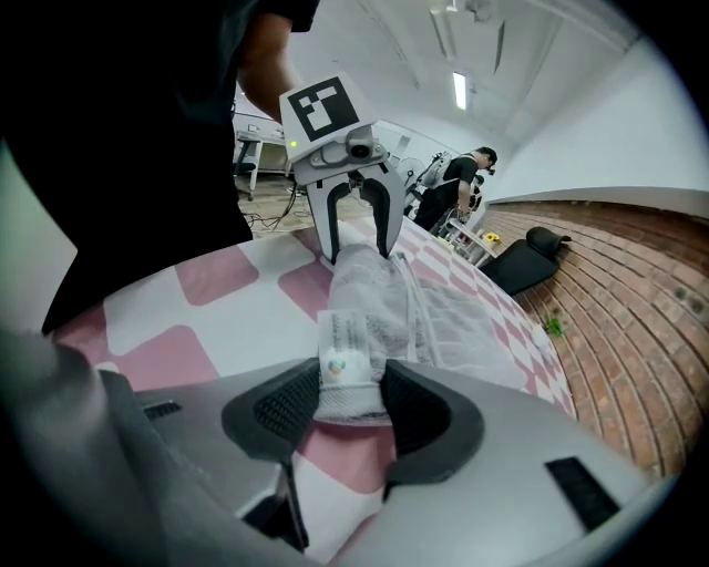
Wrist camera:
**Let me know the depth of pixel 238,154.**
132.7 cm

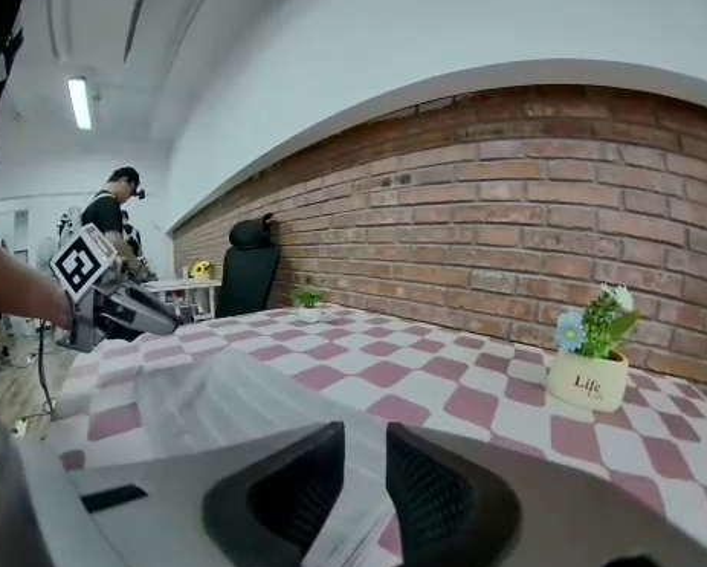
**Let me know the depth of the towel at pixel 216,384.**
29.4 cm

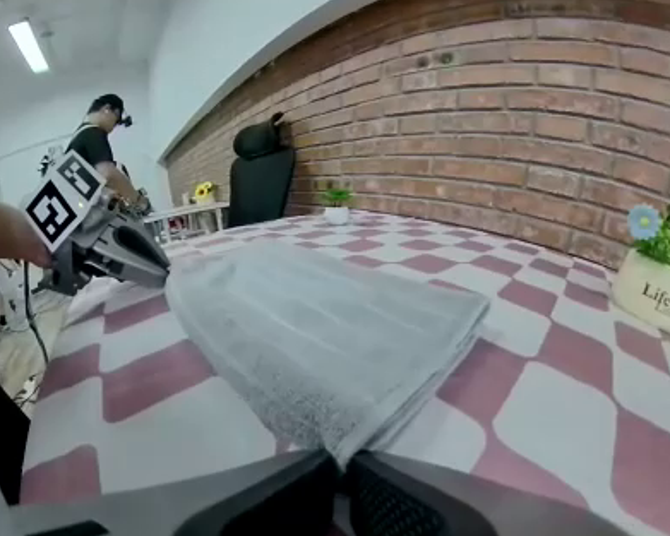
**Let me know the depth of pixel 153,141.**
347.9 cm

